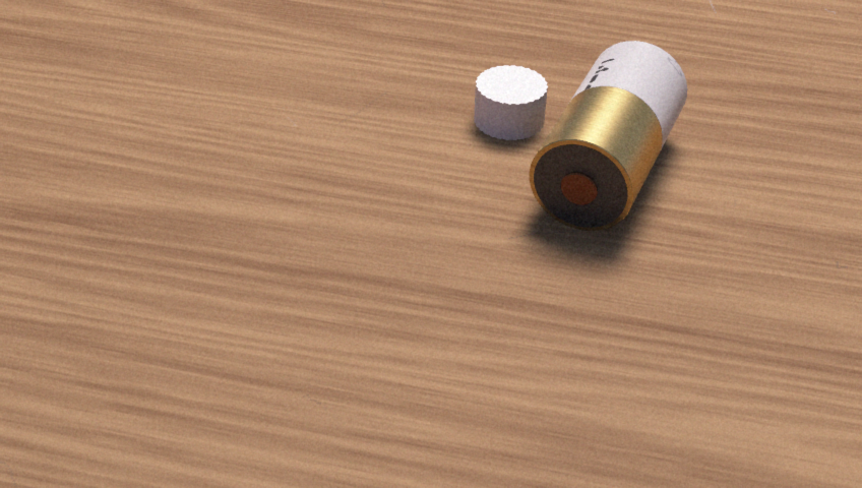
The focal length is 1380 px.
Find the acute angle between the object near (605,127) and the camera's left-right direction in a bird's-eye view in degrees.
67
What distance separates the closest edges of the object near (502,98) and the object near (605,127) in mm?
9
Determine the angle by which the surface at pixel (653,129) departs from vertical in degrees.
30
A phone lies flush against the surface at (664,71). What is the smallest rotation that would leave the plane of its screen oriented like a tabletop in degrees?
36
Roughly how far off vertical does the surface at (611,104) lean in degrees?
87
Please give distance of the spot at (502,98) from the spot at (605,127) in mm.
43
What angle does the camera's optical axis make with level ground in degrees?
39
